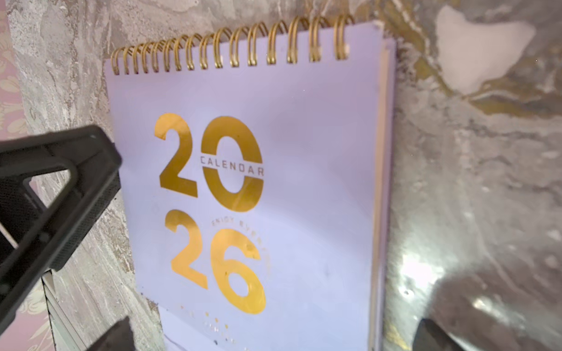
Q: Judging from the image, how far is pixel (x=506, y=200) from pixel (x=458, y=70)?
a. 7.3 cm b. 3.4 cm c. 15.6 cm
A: b.
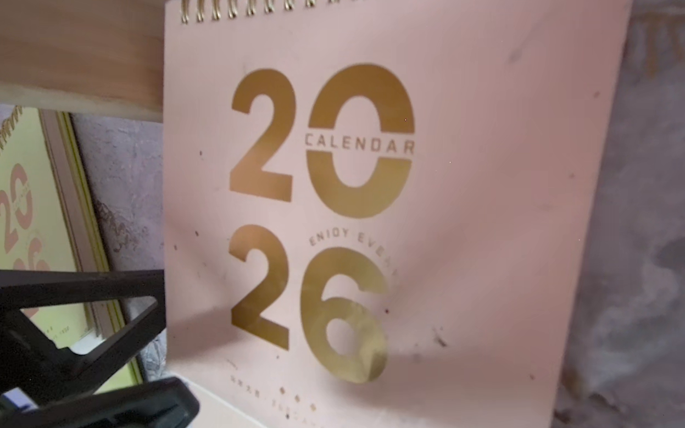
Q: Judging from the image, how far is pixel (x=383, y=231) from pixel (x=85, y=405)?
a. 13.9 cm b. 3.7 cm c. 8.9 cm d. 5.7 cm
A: c.
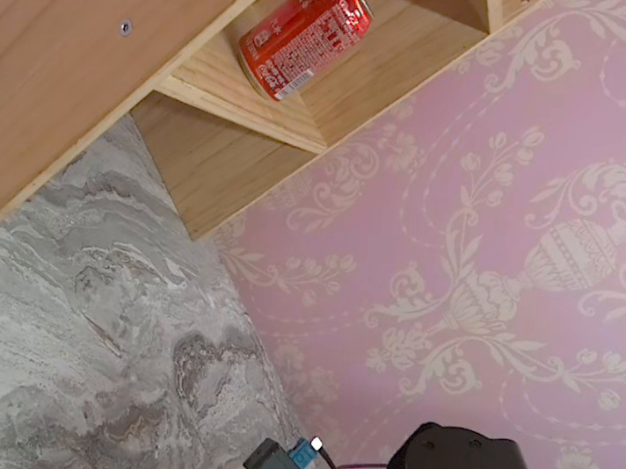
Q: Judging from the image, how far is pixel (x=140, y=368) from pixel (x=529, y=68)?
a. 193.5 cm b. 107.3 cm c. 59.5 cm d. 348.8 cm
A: c.
